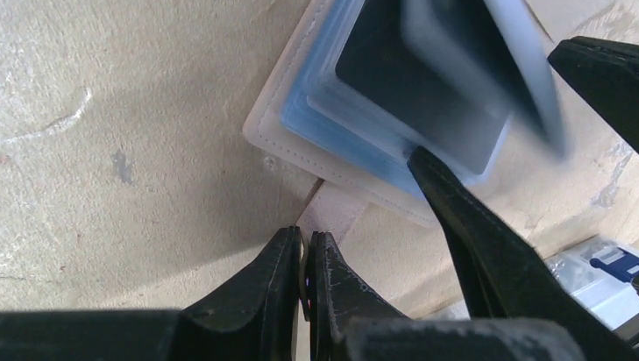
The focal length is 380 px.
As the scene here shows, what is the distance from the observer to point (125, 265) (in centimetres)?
13.1

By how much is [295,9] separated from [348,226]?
9.0 cm

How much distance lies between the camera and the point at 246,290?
0.09 metres

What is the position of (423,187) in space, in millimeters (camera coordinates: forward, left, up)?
(126, -35, -2)

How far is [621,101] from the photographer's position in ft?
0.40

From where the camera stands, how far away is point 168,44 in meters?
0.11

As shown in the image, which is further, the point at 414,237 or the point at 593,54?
the point at 414,237

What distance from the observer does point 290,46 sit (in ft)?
0.41

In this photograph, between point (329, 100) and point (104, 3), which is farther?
point (329, 100)

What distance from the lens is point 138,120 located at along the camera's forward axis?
11.4 centimetres

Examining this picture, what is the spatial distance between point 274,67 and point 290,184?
0.147 feet

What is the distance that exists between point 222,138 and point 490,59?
4.16 inches

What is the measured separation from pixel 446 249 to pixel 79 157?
175 millimetres

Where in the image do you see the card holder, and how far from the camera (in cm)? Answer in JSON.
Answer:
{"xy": [286, 137], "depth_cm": 13.4}

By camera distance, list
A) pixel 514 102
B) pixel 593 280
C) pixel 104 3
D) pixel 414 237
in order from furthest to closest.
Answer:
1. pixel 593 280
2. pixel 414 237
3. pixel 514 102
4. pixel 104 3

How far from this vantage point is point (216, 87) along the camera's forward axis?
12.0cm

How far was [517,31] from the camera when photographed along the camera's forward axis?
15.2 centimetres

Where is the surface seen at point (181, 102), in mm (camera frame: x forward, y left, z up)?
(117, 43, 24)
